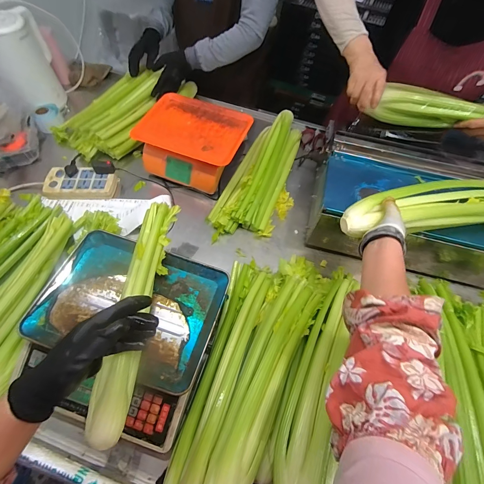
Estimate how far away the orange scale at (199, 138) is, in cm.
81.2
